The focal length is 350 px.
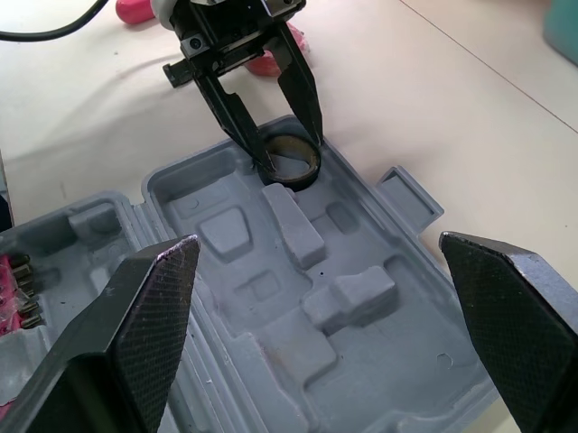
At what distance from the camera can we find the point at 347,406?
164 mm

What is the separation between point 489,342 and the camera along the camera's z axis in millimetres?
79

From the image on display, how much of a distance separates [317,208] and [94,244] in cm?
13.5

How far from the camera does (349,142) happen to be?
0.26 m

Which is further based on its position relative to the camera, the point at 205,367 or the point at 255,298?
the point at 255,298

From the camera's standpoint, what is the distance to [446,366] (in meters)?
0.17

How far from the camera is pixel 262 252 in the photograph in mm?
205

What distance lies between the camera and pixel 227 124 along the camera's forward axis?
0.21 meters

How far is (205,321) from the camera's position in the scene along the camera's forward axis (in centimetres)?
17.5

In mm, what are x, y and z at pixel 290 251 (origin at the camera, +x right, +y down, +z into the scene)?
(0, 19, 199)

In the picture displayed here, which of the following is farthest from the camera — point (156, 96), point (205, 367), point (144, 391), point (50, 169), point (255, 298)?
point (156, 96)

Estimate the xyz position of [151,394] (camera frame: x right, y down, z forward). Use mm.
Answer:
(-27, 34, 66)

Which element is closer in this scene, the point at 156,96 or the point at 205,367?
the point at 205,367

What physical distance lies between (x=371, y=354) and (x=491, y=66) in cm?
28.1

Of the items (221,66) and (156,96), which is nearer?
(221,66)

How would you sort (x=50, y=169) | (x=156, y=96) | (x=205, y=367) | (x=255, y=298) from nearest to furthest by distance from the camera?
(x=205, y=367), (x=255, y=298), (x=50, y=169), (x=156, y=96)

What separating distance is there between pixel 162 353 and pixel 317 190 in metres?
0.17

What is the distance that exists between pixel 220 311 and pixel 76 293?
8.3cm

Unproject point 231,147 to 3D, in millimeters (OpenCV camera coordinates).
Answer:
(-39, -46, 232)

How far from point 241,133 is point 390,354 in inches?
5.84

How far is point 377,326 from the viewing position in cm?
18.4

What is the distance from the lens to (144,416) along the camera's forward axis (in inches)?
2.48

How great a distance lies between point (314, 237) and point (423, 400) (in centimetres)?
9.7
